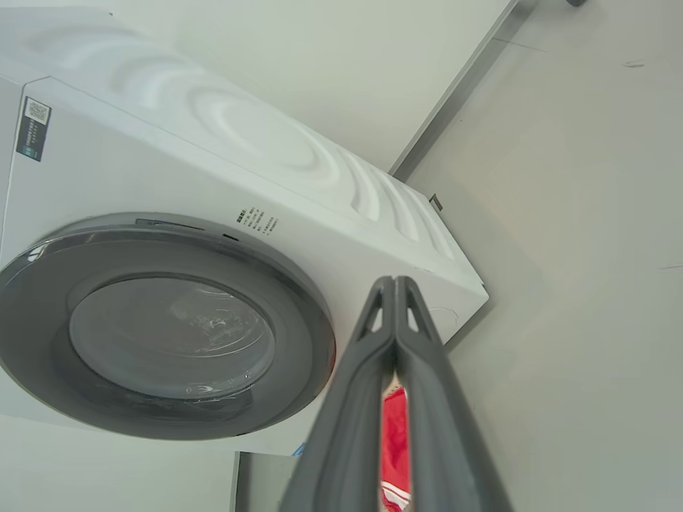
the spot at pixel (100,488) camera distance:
106.8 cm
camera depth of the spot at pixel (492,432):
50.9 cm
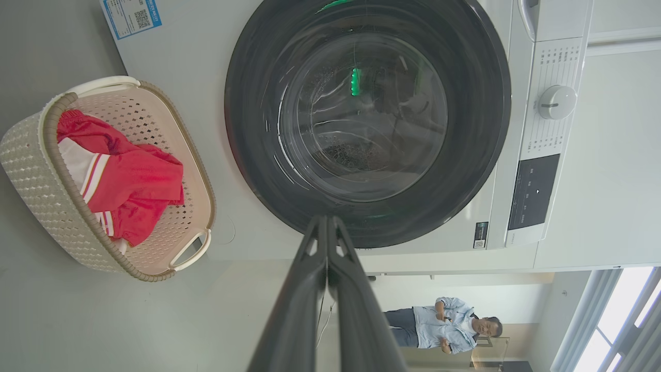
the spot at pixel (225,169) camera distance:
53.0 cm
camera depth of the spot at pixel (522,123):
42.9 cm
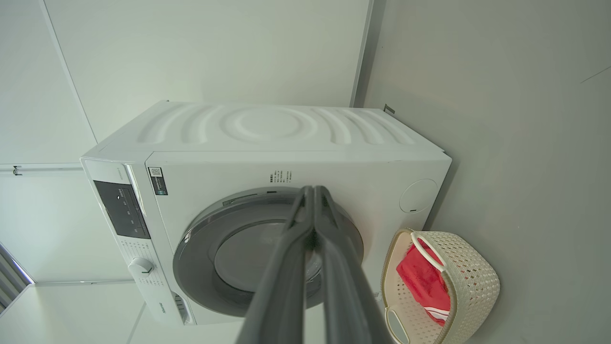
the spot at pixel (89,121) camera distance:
61.8 cm
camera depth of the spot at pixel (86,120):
61.6 cm
